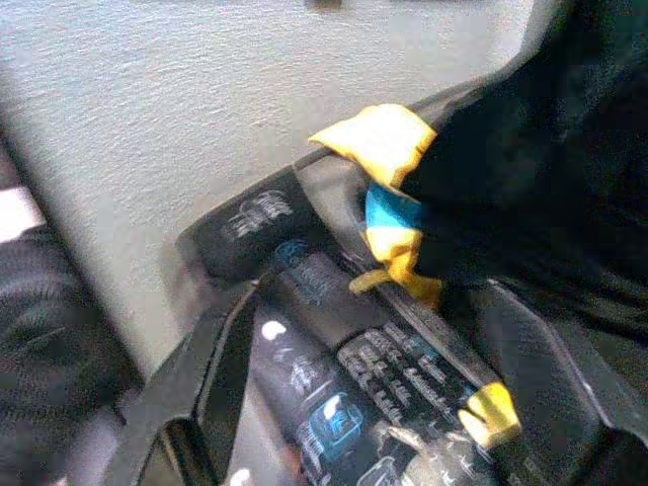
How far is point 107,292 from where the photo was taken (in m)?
0.404

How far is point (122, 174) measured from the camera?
363 mm

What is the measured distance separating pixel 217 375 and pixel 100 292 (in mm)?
380

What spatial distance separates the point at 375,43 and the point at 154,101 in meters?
0.238

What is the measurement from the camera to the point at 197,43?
13.54 inches

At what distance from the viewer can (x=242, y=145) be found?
411 millimetres

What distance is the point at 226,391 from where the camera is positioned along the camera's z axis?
0.080 meters

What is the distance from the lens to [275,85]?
400mm

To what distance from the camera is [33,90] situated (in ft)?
0.981

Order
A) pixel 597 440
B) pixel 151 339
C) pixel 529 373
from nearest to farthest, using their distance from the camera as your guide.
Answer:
pixel 597 440 < pixel 529 373 < pixel 151 339

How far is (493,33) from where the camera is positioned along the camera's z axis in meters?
0.523

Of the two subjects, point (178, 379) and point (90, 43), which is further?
point (90, 43)

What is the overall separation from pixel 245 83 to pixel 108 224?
183mm

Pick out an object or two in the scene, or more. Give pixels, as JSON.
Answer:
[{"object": "control panel", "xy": [333, 375]}]

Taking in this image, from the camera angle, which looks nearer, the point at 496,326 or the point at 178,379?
the point at 178,379

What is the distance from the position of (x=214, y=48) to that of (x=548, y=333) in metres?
0.357

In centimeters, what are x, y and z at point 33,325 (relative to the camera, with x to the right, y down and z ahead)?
(-26.8, 8.0, 37.5)

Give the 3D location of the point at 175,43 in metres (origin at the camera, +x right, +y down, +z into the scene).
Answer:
(-0.122, -0.161, 0.335)
